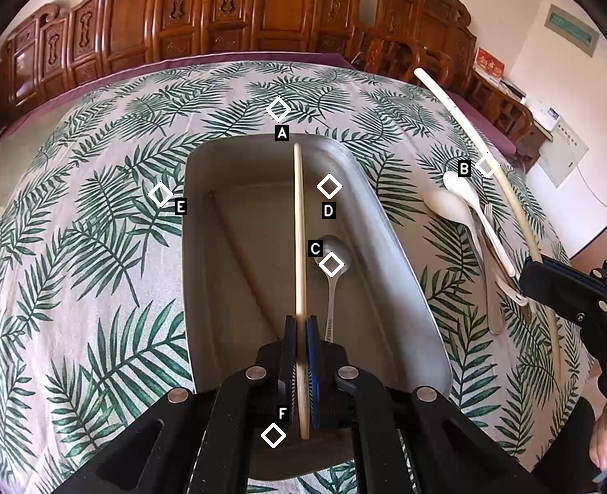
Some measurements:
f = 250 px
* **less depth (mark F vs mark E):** mark F
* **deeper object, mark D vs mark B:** mark B
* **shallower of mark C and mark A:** mark C
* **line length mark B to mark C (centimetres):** 41.6
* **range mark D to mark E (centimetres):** 15.4
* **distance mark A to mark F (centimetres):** 35.9
